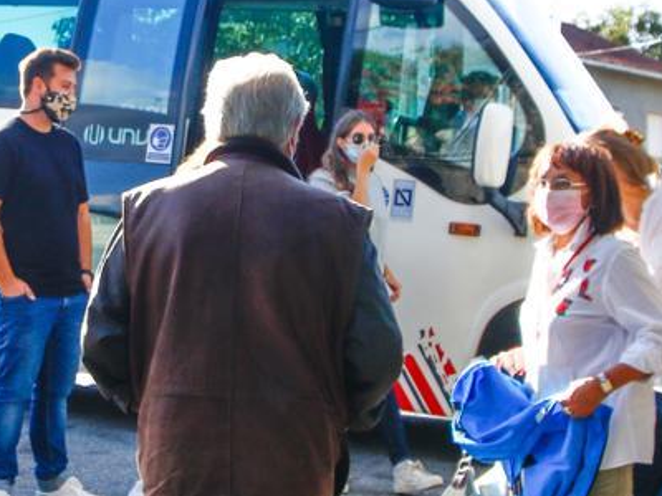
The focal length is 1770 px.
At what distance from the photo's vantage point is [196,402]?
385 cm

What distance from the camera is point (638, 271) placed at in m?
4.74

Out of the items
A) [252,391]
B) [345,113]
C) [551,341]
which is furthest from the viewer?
[345,113]

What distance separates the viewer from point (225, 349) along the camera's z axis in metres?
3.85

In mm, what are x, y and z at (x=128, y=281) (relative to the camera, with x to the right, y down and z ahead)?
(-464, 78, 4050)

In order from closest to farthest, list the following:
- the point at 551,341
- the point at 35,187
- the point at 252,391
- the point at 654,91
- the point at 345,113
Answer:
the point at 252,391 → the point at 551,341 → the point at 35,187 → the point at 345,113 → the point at 654,91

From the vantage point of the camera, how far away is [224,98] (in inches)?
160

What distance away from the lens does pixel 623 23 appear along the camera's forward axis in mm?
49136

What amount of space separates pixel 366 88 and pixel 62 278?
9.20 ft

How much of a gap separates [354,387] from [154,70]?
246 inches

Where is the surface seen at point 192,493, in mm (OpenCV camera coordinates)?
(-296, 528, 3809)

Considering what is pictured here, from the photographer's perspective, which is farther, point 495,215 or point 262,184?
point 495,215

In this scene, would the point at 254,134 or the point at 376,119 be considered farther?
the point at 376,119

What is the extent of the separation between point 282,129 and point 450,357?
208 inches

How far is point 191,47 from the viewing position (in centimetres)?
987

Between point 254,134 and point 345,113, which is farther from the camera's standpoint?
point 345,113

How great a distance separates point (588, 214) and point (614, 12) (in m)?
45.4

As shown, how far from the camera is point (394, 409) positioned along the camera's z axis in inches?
320

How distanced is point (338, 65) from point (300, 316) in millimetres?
5796

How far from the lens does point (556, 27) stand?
9739 millimetres

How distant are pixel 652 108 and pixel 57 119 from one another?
37.3 m

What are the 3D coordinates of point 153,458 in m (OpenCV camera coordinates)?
(-0.39, 0.47, 3.90)

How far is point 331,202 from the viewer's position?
12.8ft
